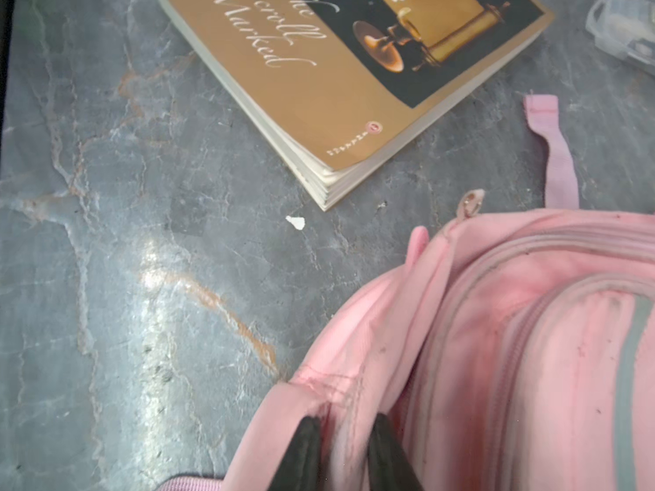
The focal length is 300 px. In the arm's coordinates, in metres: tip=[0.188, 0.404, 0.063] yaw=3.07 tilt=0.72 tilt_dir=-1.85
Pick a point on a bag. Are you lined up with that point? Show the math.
Bag: at (558, 350)
Going straight down, the gripper lands at: (338, 428)
Gap right in the image ≈ 0.081 m
Gap up in the image ≈ 0.021 m
Image right, in the arm's axes = (cos(yaw), sin(yaw)) = (cos(3.07), sin(3.07)) = (-0.997, 0.072)
Image up, in the arm's axes = (-sin(yaw), cos(yaw)) = (-0.072, -0.997)
Move = gap right × image right + gap up × image up = 0.081 × (-0.997, 0.072) + 0.021 × (-0.072, -0.997) = (-0.082, -0.015) m
Target = tip + move = (0.188, 0.404) + (-0.082, -0.015) = (0.106, 0.389) m
Distance to move = √((-0.082)² + (-0.015)²) = 0.083 m
Lined up (within 0.02 m)? 0.083 ≥ 0.02, so no
